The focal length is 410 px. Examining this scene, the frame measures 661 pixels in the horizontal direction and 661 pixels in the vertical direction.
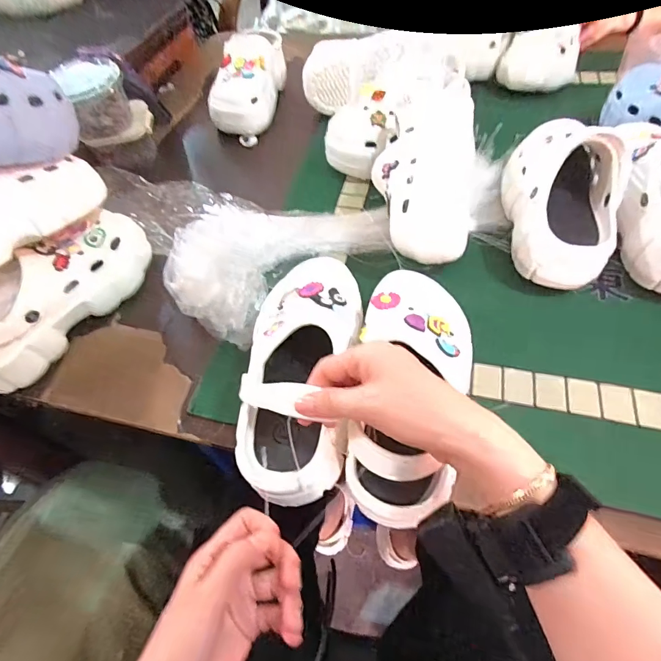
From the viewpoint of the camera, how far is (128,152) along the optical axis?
733 mm

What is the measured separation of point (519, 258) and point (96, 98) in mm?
661

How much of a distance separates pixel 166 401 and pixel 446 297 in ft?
1.074

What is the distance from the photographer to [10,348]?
0.457 m

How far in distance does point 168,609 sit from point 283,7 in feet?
4.593

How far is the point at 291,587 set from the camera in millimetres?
286

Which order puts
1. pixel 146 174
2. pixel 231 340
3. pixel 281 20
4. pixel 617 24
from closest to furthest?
pixel 231 340, pixel 146 174, pixel 617 24, pixel 281 20

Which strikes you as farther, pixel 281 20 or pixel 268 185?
pixel 281 20

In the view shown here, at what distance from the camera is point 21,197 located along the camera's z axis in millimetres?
434

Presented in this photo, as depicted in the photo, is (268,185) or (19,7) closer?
(268,185)

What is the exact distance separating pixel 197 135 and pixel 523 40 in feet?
1.972

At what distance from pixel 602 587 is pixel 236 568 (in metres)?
0.218

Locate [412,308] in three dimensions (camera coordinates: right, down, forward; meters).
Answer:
(0.079, -0.021, 0.397)

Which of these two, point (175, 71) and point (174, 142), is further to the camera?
point (175, 71)

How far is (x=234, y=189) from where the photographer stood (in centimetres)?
71.5

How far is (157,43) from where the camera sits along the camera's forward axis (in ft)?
2.765

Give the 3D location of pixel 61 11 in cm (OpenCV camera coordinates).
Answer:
(-58.7, -69.5, 89.4)

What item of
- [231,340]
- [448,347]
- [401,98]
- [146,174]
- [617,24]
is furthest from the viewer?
[617,24]

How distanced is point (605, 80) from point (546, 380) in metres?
0.626

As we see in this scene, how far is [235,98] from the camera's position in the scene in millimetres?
705

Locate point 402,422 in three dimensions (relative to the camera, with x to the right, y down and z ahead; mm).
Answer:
(44, 56, 252)

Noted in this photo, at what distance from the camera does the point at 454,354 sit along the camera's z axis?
0.358 metres

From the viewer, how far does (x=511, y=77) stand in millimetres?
711
